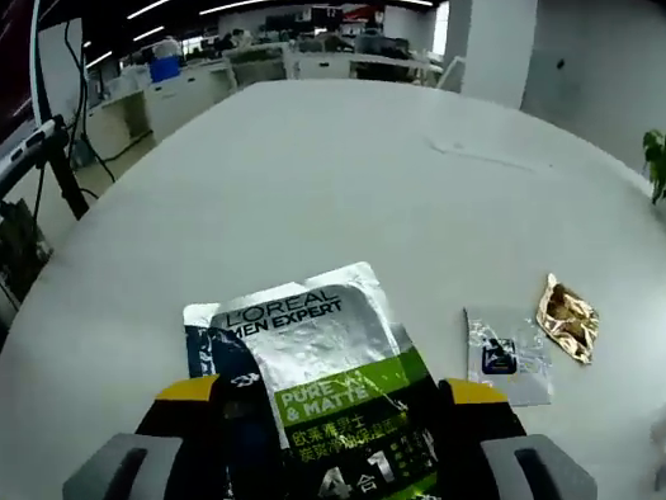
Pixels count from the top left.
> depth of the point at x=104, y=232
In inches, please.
8.1 in
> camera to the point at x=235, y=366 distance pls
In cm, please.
12.1 cm
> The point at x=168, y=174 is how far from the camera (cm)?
28.3 cm
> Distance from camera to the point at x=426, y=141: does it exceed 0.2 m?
Yes
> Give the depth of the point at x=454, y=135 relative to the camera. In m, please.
0.381 m
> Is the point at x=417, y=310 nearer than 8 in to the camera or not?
Yes
